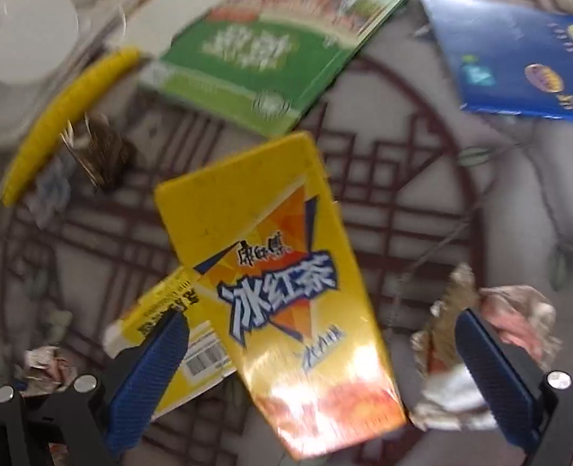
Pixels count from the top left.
Does this frame include the yellow iced-tea carton? Reply YES or NO.
Answer: YES
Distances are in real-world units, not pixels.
How much is the distance from pixel (424, 76) to pixel (571, 328)?
Answer: about 224 mm
Give the pixel coordinates of the green book.
Answer: (260, 56)
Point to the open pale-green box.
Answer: not in this picture
